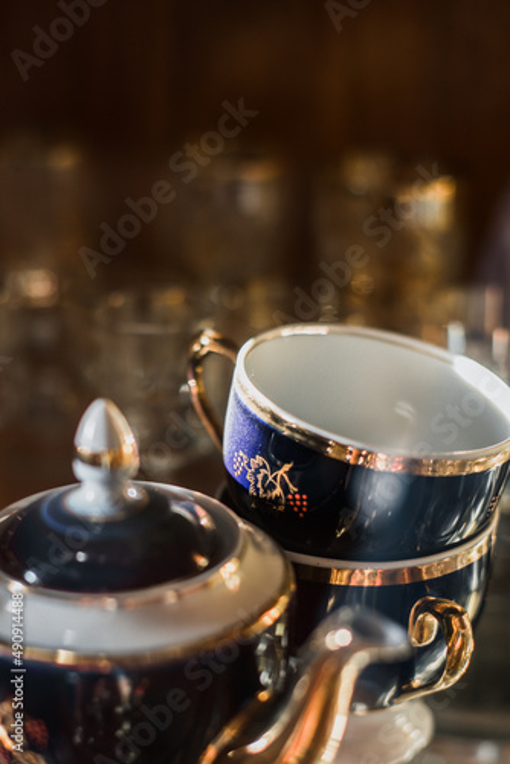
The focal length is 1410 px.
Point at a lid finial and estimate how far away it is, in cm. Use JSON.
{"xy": [106, 463], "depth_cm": 41.4}
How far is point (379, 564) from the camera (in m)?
0.465
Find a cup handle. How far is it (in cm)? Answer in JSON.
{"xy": [197, 378], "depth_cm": 53.1}
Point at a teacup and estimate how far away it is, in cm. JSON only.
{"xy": [406, 604], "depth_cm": 46.8}
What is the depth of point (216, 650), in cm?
39.9
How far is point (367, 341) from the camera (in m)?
0.539
